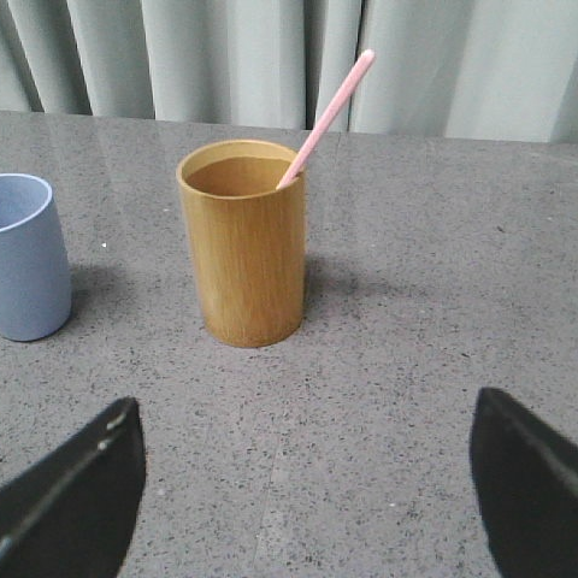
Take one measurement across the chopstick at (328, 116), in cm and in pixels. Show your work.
True span ≈ 9.8 cm
Opposite edges: (282, 188), (371, 51)
Span in the image = √((371 − 282)² + (188 − 51)²) = 163 px
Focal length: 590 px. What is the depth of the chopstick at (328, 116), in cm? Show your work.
Depth = focal length × true span / span in the image = 590 × 9.8 / 163 = 35.5 cm
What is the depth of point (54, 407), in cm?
39.3
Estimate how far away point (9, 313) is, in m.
0.412
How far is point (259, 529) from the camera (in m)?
0.328
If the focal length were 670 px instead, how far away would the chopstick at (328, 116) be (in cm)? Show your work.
Depth = focal length × true span / span in the image = 670 × 9.8 / 163 = 40.3 cm
